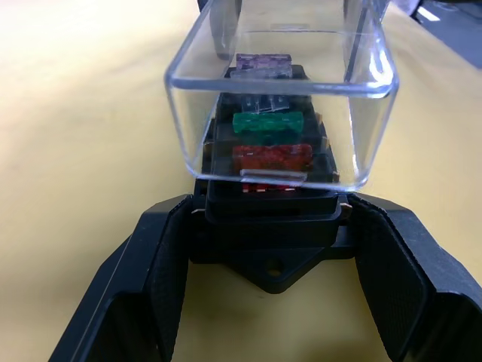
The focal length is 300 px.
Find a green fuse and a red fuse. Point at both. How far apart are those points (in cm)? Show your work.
Green fuse: pixel (253, 122), depth ≈ 8.4 cm
Red fuse: pixel (290, 157), depth ≈ 8.0 cm
Difference across the image ≈ 1.4 cm
Depth difference = 8.4 - 8.0 = 0.4 cm
Total distance = √(difference across the image² + depth difference²) = √(1.4² + 0.4²) = 1.5 cm
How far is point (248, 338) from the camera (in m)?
0.086
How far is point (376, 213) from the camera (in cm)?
7.6
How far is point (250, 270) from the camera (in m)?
0.086
